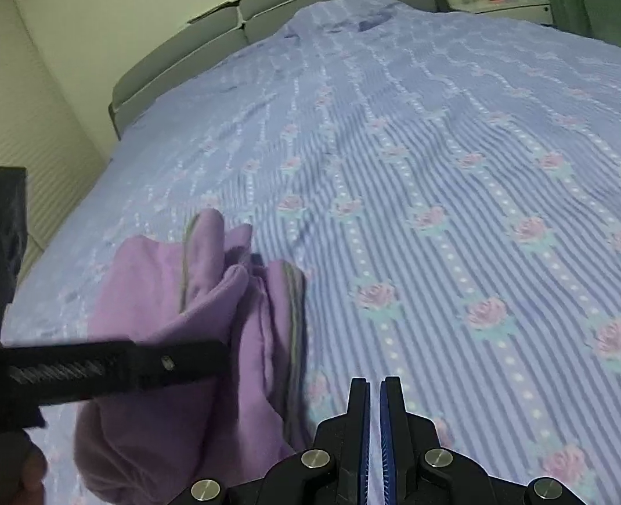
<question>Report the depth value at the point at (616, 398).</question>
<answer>0.103m</answer>
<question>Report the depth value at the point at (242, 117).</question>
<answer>0.590m</answer>
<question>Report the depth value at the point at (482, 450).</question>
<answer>0.121m</answer>
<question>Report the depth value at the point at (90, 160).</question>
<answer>2.107m</answer>
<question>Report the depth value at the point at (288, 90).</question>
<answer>0.604m</answer>
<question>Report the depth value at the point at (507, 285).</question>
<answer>0.167m</answer>
